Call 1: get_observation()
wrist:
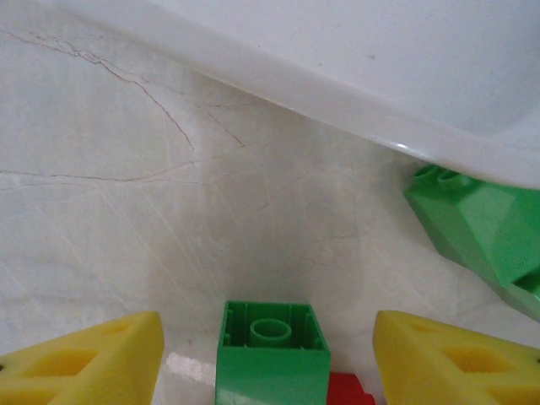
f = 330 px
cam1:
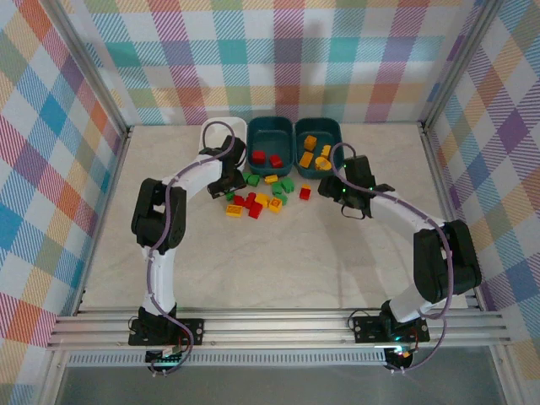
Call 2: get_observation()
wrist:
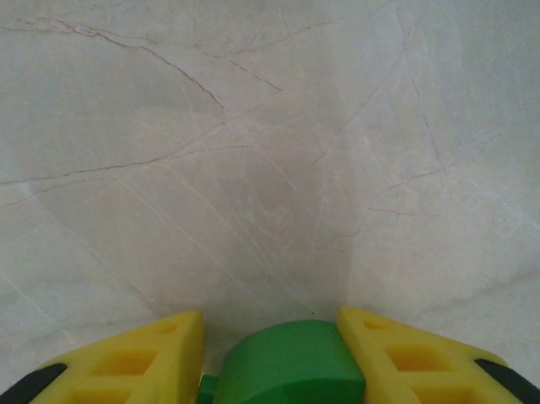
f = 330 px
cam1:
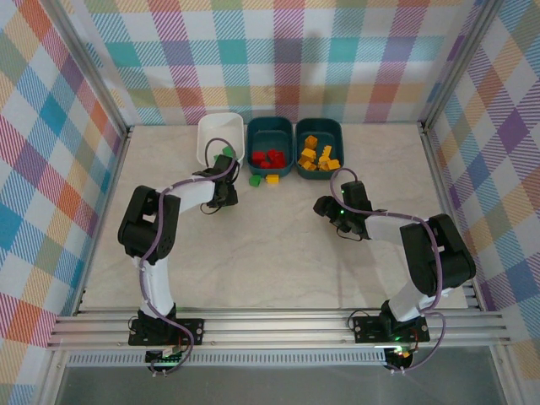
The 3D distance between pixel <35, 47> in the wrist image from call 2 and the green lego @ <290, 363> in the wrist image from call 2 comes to 10.9 cm.
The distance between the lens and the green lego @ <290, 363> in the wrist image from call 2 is 7.3 cm.
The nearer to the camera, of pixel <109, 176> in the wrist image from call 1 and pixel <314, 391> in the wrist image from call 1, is pixel <314, 391> in the wrist image from call 1.
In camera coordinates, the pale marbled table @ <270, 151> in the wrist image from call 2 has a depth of 9.4 cm.
